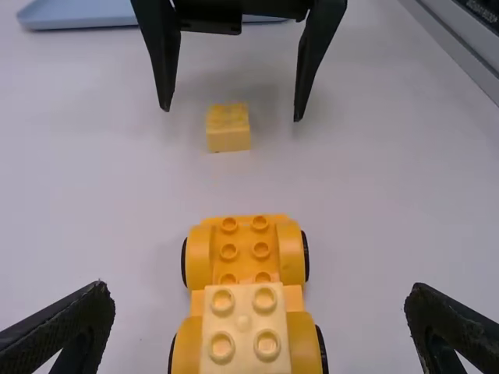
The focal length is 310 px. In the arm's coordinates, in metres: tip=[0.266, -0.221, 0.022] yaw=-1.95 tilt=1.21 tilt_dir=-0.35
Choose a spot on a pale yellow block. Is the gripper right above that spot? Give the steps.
Pale yellow block: pixel (245, 340)
Where the gripper would land: (263, 326)
Error right in the picture: about -0.007 m
Error up in the picture: about -0.005 m
Picture right, in the arm's axes = (cos(yaw), sin(yaw)) = (cos(-1.95), sin(-1.95)) = (-0.370, -0.929)
Picture up, in the arm's axes = (-sin(yaw), cos(yaw)) = (0.929, -0.370)
Move = error right * picture right + error up * picture up = -0.007 * (-0.370, -0.929) + (-0.005) * (0.929, -0.370) = (-0.002, 0.008) m
Goal = tip + move = (0.266, -0.221) + (-0.002, 0.008) = (0.264, -0.213) m
Distance to move = sqrt((-0.002)^2 + 0.008^2) = 0.008 m
Lined up (within 0.02 m)? 0.008 < 0.02, so yes
